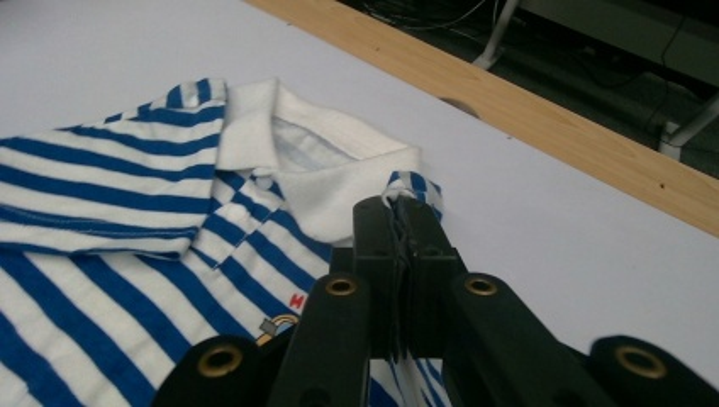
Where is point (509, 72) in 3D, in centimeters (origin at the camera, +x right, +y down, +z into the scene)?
(63.3, -55.2, 154.0)

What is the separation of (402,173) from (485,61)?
1527 mm

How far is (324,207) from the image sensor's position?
19.3 centimetres

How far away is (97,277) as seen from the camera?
0.530ft

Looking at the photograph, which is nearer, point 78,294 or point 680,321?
point 78,294

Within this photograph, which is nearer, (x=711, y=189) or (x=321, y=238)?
(x=321, y=238)

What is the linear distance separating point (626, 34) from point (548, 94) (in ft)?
0.997

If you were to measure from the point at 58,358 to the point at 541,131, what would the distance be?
1.106 ft

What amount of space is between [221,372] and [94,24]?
32.3 centimetres

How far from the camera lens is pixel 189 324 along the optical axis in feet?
0.507

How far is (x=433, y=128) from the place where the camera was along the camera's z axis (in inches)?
10.14

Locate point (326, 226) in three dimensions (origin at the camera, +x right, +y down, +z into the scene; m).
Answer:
(-0.017, 0.012, 0.191)

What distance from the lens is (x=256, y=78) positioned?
0.262 m

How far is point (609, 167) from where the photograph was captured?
0.291m

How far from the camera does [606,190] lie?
24.6cm

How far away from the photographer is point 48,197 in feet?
0.575

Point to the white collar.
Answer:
[326, 161]

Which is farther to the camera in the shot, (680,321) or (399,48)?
(399,48)
